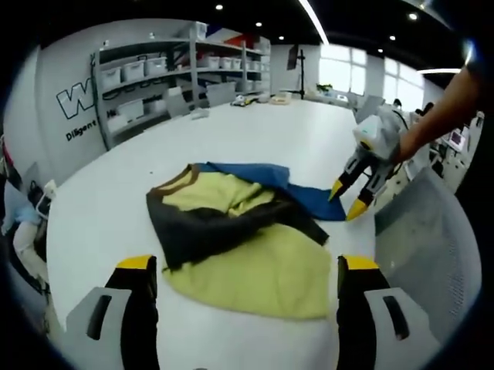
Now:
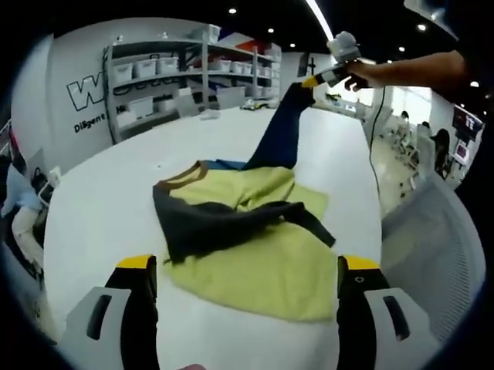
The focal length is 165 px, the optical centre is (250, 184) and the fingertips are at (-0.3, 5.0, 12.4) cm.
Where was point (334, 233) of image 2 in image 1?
[326, 232]
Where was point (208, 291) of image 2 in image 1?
[206, 296]
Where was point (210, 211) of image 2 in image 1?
[202, 217]
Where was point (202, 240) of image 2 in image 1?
[197, 247]
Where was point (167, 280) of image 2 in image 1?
[167, 287]
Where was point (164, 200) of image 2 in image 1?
[157, 208]
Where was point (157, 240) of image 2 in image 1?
[154, 249]
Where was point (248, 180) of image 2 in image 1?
[239, 183]
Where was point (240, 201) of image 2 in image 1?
[231, 205]
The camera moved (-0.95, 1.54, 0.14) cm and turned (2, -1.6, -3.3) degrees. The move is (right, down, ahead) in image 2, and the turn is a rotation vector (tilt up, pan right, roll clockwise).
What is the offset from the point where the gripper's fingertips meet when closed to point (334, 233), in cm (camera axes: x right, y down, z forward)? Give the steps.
In image 1: (326, 232)
Lens distortion: too large to triangulate
Depth ≈ 25.1 cm
Right of the camera ≈ 14.6 cm
Down from the camera ≈ 8.5 cm
Offset = (right, down, depth) − fingertips = (14.6, 8.5, 25.1) − (-0.3, 5.0, 12.4) = (14.9, 3.5, 12.7) cm
Would closing now pinch that exact spot? no
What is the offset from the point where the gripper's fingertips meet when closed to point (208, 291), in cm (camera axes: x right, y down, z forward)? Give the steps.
In image 1: (206, 296)
Lens distortion: too large to triangulate
Depth ≈ 16.8 cm
Right of the camera ≈ -5.2 cm
Down from the camera ≈ 13.3 cm
Offset = (right, down, depth) − fingertips = (-5.2, 13.3, 16.8) − (-0.3, 5.0, 12.4) = (-4.9, 8.3, 4.4) cm
Would closing now pinch that exact spot? no
